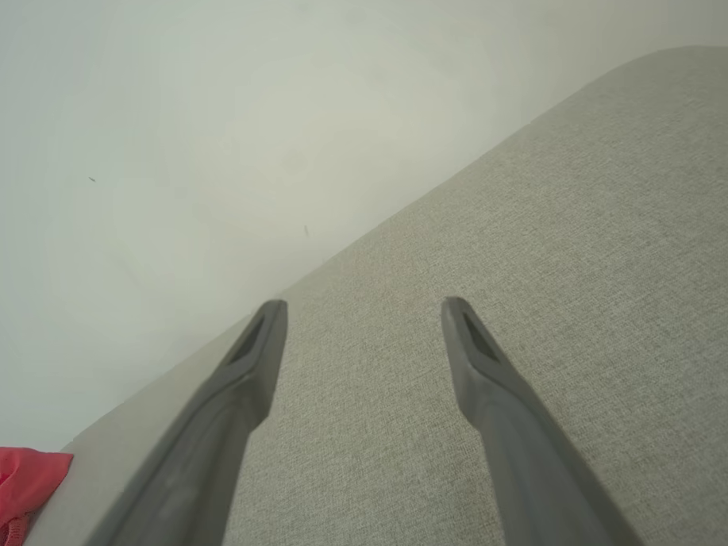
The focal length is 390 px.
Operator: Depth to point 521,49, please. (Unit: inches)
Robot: 20.4 in
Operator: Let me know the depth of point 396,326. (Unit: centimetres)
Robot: 28.3 cm
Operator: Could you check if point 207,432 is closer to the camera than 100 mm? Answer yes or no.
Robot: Yes
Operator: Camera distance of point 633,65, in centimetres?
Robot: 39.2 cm
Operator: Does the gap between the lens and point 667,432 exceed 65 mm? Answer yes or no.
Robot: Yes
